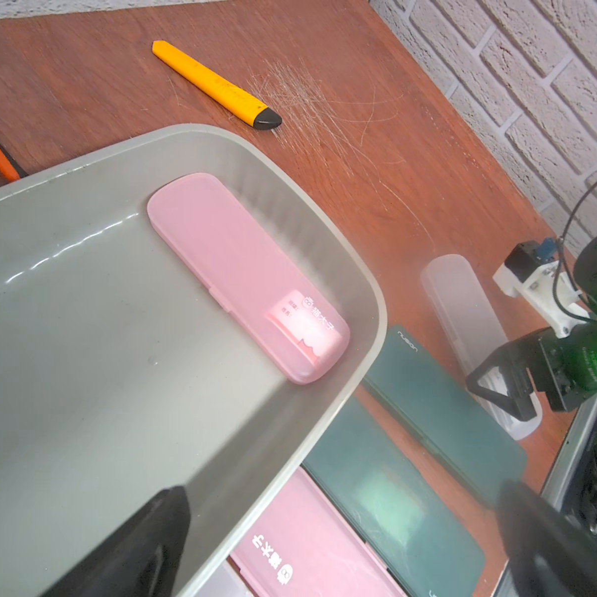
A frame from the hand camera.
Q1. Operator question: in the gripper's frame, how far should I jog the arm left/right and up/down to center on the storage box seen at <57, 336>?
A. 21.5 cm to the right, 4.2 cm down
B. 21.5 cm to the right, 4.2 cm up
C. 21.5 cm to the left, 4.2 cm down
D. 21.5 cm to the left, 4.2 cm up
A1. C.

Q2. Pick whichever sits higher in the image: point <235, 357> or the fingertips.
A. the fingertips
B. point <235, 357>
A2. B.

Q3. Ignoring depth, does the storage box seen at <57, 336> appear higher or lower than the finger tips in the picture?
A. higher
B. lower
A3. A.

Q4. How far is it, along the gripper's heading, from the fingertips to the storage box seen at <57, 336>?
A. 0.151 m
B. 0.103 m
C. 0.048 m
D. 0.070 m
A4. A.

